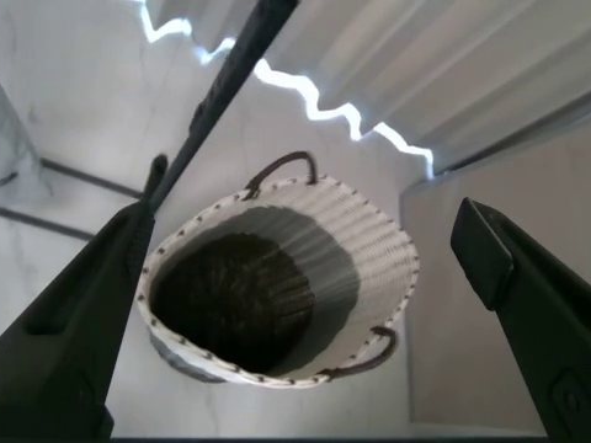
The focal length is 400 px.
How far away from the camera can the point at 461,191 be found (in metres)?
1.295

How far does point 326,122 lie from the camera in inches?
54.84

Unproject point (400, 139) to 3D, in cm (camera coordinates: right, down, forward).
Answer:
(39.5, -31.3, 152.7)

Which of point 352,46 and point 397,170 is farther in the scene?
point 397,170

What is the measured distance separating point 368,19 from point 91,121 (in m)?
0.793

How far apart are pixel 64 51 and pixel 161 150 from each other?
0.354 m

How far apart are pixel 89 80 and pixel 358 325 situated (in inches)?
35.26

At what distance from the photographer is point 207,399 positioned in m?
0.909

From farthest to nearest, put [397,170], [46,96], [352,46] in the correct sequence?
[397,170]
[352,46]
[46,96]

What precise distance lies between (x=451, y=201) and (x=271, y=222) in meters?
0.717

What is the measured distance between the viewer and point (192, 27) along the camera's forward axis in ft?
3.779

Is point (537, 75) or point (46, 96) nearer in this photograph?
point (46, 96)

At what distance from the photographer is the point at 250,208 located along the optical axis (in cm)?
74.1

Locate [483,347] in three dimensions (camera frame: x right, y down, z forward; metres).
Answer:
(0.487, 0.329, 1.055)

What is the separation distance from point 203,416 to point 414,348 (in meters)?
0.660

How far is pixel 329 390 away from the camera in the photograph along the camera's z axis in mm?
1078

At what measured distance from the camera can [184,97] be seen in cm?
112.1

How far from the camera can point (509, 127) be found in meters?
1.373

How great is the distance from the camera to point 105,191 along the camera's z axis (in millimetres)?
929

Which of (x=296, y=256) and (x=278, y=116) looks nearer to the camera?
(x=296, y=256)

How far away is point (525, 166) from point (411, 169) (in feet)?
1.495

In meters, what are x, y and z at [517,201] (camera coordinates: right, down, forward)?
(0.614, -0.057, 1.128)

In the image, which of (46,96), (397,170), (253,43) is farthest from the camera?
(397,170)
